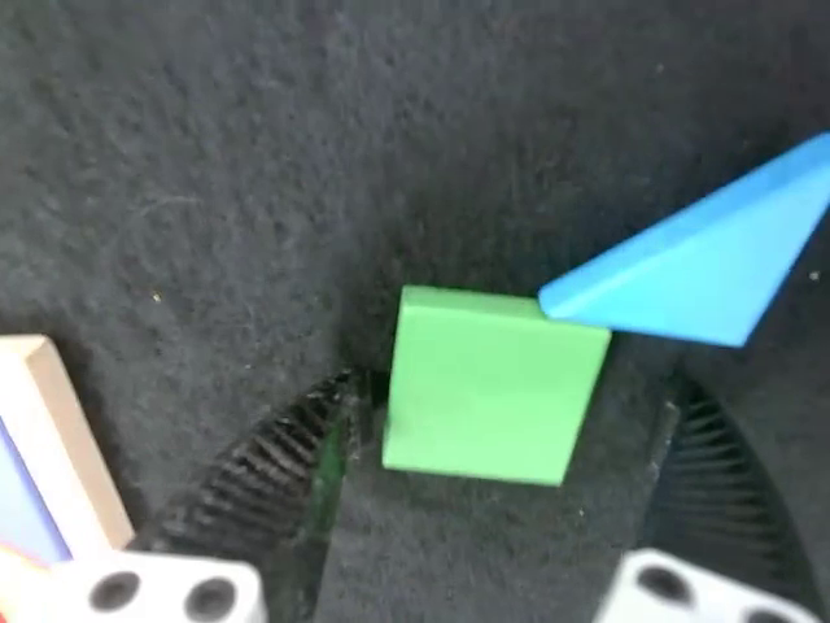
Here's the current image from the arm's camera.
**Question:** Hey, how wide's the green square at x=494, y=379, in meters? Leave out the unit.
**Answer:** 0.035

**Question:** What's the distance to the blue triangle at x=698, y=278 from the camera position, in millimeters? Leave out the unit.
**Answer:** 94

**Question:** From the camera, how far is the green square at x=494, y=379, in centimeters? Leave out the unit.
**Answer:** 10.4

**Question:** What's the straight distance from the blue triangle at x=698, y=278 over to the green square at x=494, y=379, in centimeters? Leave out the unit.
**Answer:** 3.7

